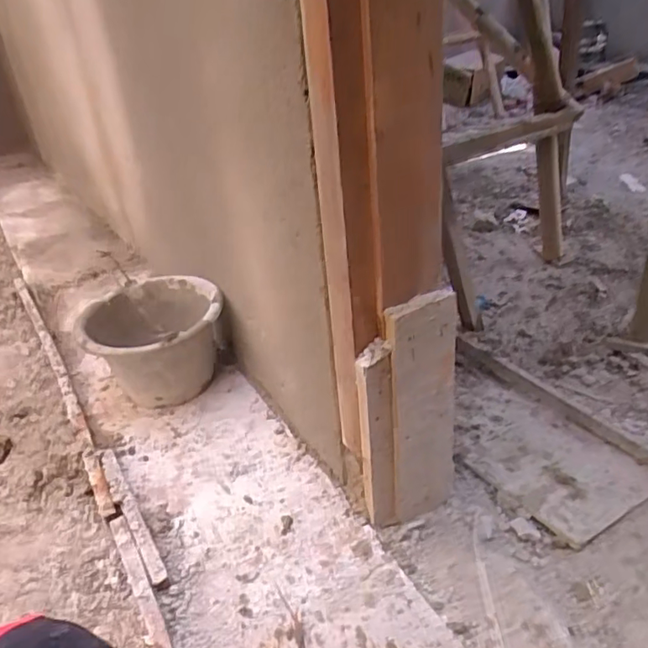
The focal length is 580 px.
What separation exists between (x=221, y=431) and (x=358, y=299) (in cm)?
42.7

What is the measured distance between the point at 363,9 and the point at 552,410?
2.821ft

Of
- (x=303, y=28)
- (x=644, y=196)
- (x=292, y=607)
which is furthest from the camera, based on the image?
(x=644, y=196)

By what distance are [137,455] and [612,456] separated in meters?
0.797

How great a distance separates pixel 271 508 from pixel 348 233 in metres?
0.427

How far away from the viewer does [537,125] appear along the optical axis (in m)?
1.448

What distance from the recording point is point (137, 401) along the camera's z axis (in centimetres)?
106.3

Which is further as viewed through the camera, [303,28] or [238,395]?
[238,395]

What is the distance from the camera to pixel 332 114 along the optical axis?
1.835 ft

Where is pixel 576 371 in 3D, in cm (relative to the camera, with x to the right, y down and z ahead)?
(55.0, 10.3, 126.2)

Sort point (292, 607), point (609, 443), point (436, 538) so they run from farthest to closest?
point (609, 443)
point (436, 538)
point (292, 607)

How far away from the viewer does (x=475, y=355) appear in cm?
123.4

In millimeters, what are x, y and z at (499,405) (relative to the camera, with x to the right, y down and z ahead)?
(337, 157, 1110)

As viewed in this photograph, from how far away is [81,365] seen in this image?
119.9 cm

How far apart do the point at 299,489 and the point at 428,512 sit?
0.187 metres

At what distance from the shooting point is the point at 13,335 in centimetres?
135.8

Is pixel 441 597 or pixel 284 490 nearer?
pixel 441 597

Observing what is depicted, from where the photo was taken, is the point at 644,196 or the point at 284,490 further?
the point at 644,196

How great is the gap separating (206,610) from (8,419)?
0.598 metres

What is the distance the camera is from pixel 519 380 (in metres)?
1.178

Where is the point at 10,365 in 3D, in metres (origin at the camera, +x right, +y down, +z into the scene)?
(-0.677, 0.090, 1.249)

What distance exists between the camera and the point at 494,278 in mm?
1676

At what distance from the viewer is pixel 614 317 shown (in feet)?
4.623
